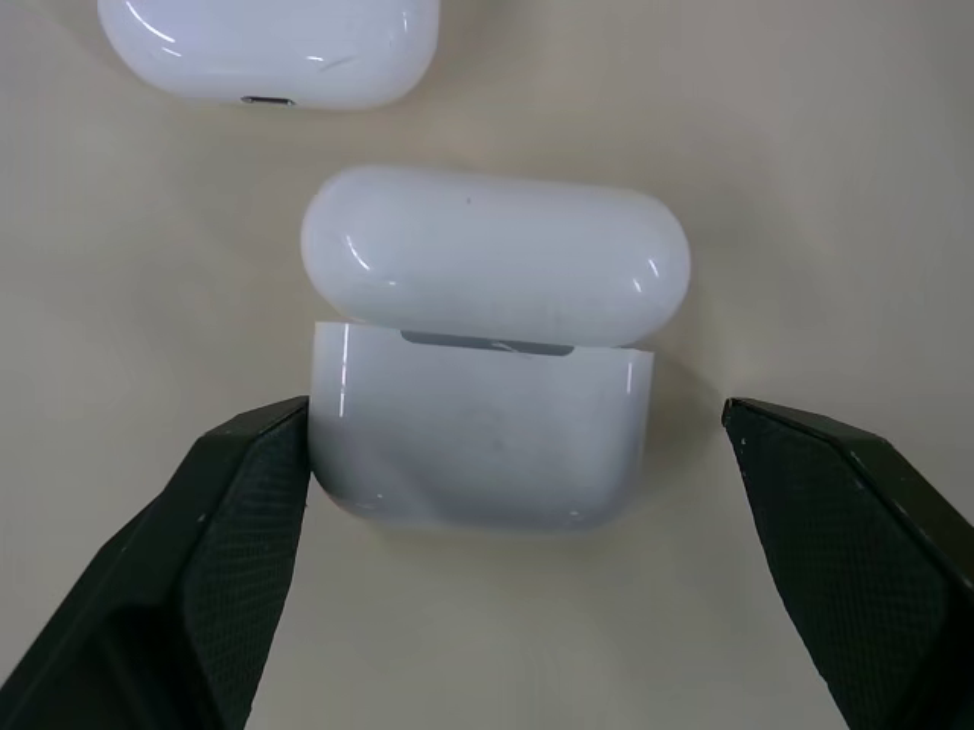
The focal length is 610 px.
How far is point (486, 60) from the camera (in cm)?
10.5
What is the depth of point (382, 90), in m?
0.093
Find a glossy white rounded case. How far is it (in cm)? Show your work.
Location: (326, 53)
Edge pixels: (120, 54), (432, 54)
Apparent size = 432 - 120 = 312 px
True size ≈ 4.7 cm
Depth = focal length * true size / apparent size = 610 * 4.7 / 312 = 9.2 cm
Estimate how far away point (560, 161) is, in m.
0.105
